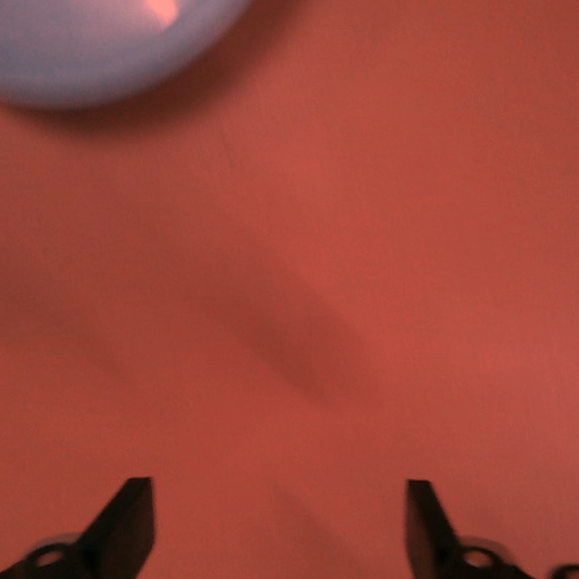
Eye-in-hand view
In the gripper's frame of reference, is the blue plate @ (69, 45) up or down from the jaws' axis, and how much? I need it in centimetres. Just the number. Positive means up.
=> +17.3
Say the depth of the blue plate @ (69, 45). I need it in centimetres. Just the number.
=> 21.2
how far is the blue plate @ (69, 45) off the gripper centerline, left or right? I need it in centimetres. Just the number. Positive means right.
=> -9.0
